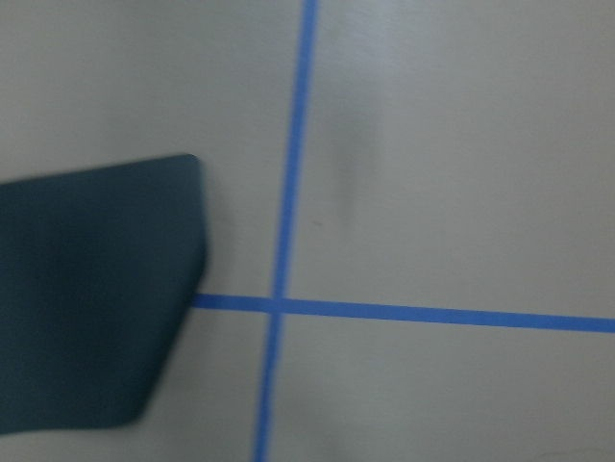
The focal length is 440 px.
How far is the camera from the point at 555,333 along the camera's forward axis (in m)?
0.31

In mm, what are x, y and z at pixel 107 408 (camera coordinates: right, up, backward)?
(-130, -116, -287)

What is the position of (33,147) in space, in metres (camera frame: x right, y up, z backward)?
(-0.172, 0.051, -0.277)

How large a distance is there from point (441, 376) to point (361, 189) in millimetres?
139

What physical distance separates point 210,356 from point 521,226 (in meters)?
0.23

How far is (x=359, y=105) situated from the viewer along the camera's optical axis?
28.8cm

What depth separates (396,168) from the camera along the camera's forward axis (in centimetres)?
29.2

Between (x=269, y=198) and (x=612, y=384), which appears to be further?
(x=612, y=384)

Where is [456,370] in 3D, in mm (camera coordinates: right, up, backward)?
(102, -96, -303)

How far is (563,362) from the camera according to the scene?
30.8 cm

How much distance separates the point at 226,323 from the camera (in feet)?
0.96

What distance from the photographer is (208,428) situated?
0.30 m

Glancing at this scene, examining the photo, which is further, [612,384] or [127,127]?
[612,384]

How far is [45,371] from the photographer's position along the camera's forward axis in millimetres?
281

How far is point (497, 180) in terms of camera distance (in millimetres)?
296

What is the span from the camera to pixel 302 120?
28.6 cm

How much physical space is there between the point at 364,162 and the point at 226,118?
9.4cm

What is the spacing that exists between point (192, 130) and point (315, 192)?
0.09m

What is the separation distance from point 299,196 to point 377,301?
0.09 metres

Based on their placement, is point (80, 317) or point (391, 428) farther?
point (391, 428)

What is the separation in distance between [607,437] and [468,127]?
0.794 ft
